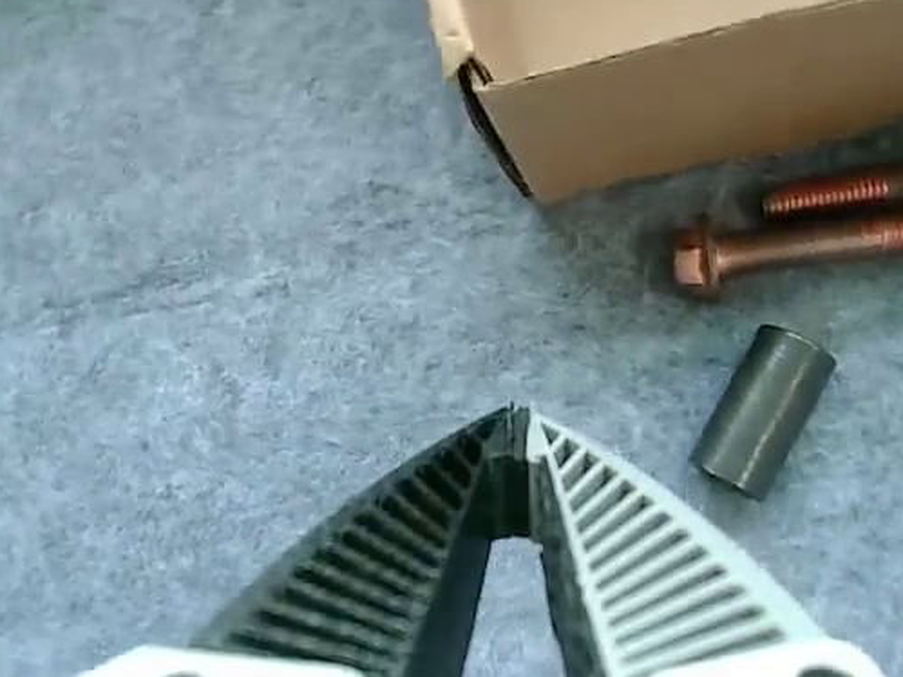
Query: How far should the jaws open to grab the loose sleeve (centimeters)?
Result: 1.7
Query: what depth is the loose sleeve at
I need it in centimeters.
Result: 16.5
